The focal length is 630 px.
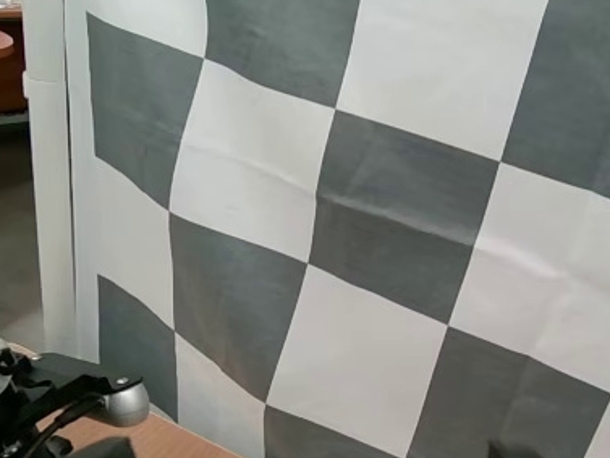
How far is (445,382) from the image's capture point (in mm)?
578

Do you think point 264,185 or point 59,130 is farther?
point 59,130

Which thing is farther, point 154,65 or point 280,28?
point 154,65

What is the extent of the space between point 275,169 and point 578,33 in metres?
0.294

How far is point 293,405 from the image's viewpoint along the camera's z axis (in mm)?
657

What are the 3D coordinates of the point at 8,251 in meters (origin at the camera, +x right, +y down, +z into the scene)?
(-1.091, 0.093, 2.476)

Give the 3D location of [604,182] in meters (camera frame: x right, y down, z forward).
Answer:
(0.235, -0.038, 0.474)

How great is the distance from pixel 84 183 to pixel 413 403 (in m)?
0.471

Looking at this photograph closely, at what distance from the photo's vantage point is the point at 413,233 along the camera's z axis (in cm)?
56.8

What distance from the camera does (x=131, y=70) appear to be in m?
0.687

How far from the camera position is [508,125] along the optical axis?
50.7 cm

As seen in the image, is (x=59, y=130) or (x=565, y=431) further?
(x=59, y=130)

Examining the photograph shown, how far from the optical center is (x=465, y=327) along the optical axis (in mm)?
558

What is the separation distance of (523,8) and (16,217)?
2604 mm

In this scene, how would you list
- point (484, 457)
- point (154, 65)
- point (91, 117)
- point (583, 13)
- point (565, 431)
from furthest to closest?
1. point (91, 117)
2. point (154, 65)
3. point (484, 457)
4. point (565, 431)
5. point (583, 13)

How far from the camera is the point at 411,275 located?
0.577 metres

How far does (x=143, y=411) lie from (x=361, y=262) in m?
0.252

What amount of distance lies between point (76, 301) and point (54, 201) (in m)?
0.147

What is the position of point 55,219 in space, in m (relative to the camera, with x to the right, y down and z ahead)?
(-0.308, -0.009, 0.830)

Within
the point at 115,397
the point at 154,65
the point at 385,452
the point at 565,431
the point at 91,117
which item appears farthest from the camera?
the point at 91,117

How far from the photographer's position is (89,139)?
0.765 meters

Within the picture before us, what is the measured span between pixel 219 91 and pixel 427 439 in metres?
0.397

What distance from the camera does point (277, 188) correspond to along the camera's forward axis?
62.6cm
